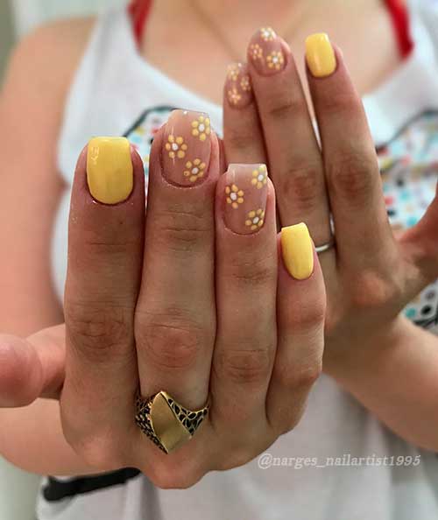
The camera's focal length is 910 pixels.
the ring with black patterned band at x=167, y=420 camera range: 8.5 in
